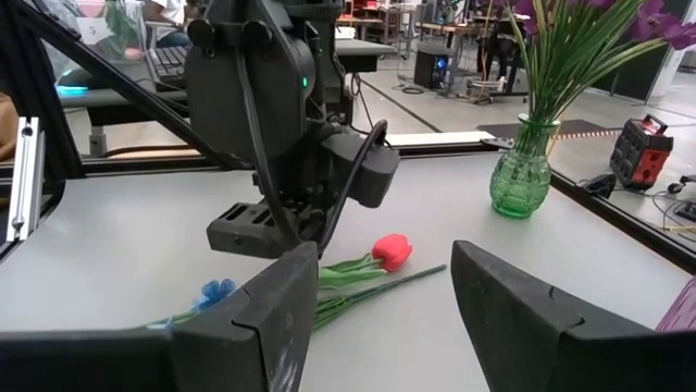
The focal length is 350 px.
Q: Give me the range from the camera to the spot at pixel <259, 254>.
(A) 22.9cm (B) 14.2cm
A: (A)
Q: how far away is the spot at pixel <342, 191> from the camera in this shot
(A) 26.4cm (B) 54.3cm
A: (A)
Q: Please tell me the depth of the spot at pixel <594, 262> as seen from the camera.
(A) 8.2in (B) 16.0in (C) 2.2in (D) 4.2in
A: (B)
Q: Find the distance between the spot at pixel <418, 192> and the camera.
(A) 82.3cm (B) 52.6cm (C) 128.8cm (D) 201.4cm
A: (B)
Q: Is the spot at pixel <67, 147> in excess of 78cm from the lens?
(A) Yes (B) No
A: (B)
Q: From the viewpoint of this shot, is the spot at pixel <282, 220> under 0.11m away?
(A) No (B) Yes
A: (A)
